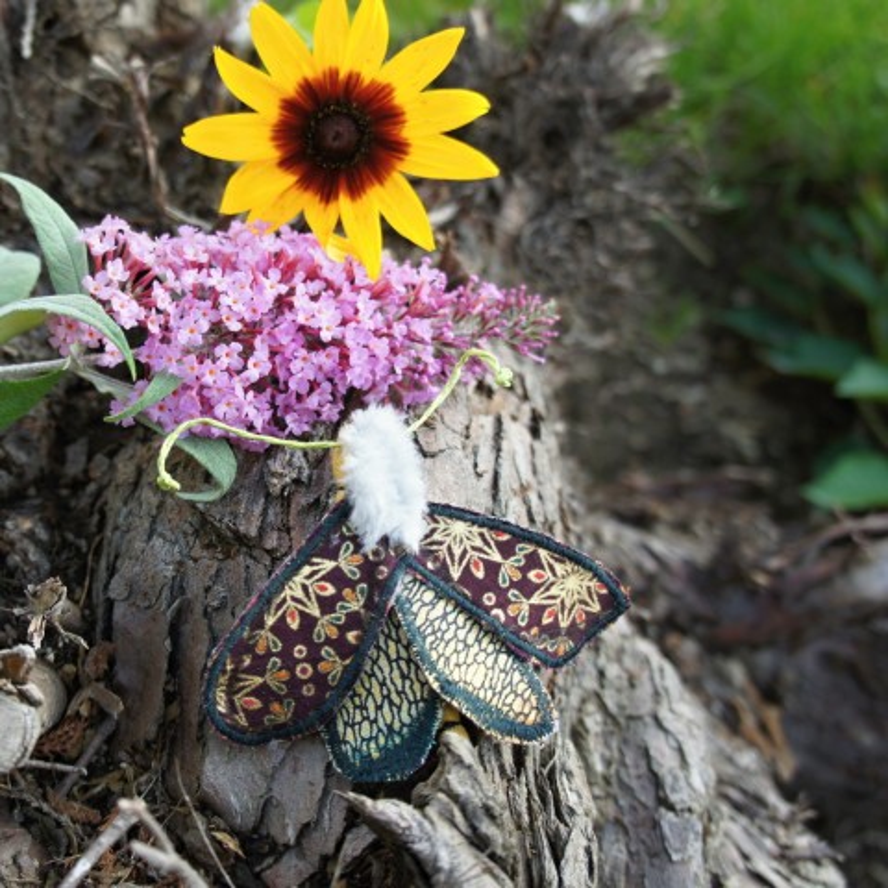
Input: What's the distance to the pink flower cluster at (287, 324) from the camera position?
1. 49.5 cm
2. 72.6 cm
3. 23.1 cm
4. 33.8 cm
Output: 4.
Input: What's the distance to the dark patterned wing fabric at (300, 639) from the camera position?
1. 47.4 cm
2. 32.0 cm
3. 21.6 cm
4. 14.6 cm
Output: 2.
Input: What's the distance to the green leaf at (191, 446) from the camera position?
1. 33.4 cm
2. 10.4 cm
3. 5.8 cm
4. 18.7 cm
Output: 1.
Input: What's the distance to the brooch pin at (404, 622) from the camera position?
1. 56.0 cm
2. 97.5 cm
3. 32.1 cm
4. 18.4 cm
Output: 3.
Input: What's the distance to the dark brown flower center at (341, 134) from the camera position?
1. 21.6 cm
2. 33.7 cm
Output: 2.
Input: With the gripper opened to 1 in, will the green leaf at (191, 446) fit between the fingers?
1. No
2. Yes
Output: 2.
